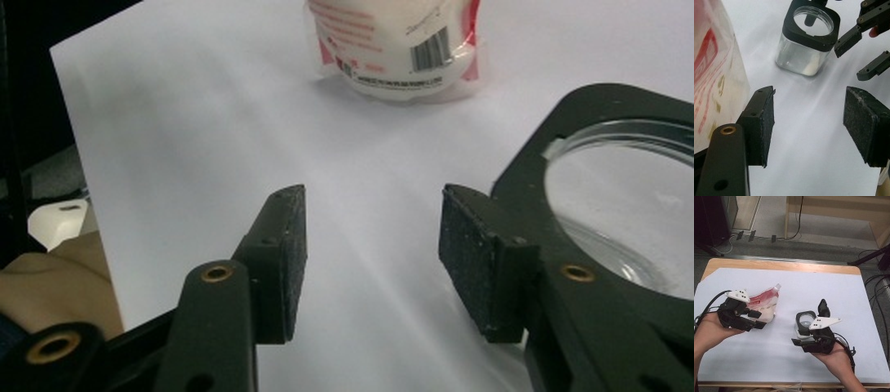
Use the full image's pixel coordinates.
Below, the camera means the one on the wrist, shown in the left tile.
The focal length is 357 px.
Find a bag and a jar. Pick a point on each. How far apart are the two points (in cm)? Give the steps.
Bag: at (393, 44), depth ≈ 18.7 cm
Jar: at (621, 196), depth ≈ 17.9 cm
Difference in the image plane ≈ 14.0 cm
Depth difference = 18.7 - 17.9 = 0.8 cm
Total distance = √(difference in the image plane² + depth difference²) = √(14.0² + 0.8²) = 14.0 cm
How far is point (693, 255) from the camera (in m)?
0.158
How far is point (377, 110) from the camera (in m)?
0.244
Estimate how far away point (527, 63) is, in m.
0.240
